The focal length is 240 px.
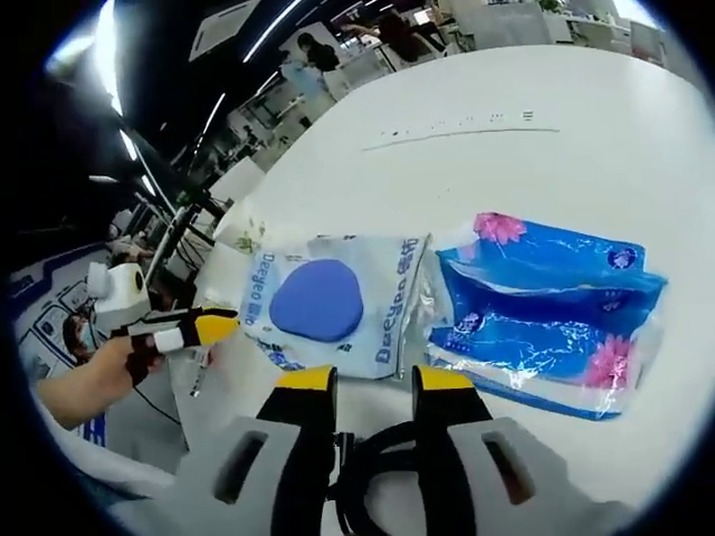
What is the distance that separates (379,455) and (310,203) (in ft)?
1.060

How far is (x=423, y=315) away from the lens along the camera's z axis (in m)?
0.124

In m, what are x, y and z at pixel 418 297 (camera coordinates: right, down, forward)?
(0.028, 0.020, 0.128)

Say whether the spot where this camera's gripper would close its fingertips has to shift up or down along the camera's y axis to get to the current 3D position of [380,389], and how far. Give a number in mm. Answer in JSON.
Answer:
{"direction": "down", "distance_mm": 27}

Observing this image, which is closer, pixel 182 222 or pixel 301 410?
pixel 301 410

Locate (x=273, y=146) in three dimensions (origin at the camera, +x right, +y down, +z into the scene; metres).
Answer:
(-1.888, -2.272, 3.979)

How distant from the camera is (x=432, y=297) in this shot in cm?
12.5

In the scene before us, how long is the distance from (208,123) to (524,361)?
19.069 feet

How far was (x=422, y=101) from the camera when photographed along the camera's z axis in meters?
0.357

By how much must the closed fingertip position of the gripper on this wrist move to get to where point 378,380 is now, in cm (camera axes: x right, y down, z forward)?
(-0.5, 2.2, 1.2)

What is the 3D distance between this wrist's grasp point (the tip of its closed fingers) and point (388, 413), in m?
0.039

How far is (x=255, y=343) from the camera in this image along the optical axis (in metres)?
0.230

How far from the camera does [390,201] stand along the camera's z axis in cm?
23.4

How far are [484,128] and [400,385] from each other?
0.276 metres

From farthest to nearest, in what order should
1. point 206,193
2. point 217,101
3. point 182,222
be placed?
point 217,101 → point 206,193 → point 182,222

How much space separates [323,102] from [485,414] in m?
3.699

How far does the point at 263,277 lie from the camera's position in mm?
254

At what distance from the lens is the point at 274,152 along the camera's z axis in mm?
3971

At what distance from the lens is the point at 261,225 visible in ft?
0.963

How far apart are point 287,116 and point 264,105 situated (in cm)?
82.4

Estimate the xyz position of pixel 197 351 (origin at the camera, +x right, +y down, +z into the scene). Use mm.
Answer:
(-239, 125, 245)

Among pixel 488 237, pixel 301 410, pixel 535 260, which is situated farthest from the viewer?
pixel 488 237

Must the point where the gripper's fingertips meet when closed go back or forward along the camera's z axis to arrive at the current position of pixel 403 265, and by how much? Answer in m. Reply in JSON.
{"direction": "forward", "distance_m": 0.033}

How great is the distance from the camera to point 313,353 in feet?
0.579

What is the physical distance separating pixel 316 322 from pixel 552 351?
0.545 feet

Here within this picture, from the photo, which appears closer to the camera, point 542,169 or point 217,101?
point 542,169

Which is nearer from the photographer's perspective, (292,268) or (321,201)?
(292,268)
